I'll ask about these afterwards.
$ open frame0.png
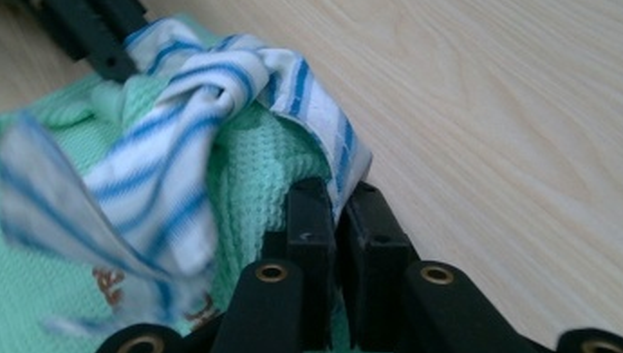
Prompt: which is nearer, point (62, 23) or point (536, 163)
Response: point (62, 23)

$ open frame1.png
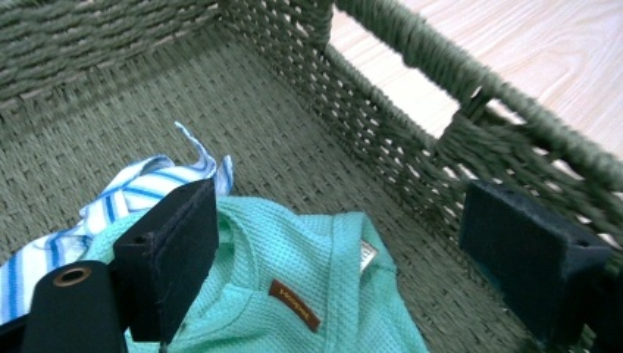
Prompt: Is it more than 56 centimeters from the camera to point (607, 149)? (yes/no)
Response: No

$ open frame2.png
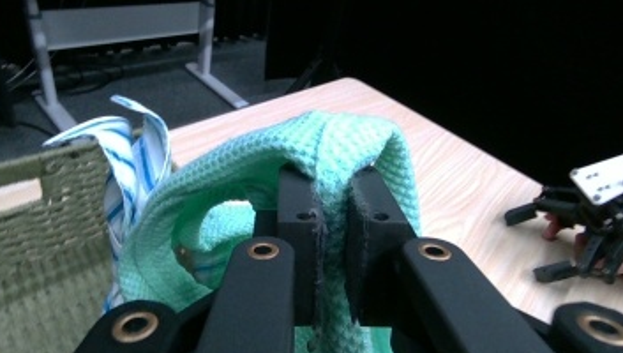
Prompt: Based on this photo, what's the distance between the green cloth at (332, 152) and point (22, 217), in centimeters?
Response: 32.5

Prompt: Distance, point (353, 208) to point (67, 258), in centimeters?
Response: 35.9

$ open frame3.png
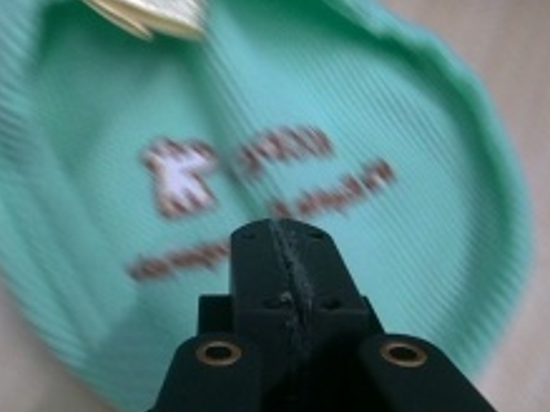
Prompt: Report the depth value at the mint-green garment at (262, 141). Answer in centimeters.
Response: 16.2

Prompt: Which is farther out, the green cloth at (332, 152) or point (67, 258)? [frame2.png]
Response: point (67, 258)

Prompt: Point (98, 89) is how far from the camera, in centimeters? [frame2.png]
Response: 176.5

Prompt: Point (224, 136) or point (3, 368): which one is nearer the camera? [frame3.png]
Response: point (3, 368)

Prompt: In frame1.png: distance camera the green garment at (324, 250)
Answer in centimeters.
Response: 15.8

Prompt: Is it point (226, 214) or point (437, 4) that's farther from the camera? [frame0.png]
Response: point (437, 4)

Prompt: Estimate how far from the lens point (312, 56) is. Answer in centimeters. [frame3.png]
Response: 18.3

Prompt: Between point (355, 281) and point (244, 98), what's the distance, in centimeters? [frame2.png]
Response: 197.4

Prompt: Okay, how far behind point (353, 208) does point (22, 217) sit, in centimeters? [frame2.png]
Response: 21.8

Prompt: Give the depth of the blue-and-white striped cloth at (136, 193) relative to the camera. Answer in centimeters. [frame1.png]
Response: 16.8

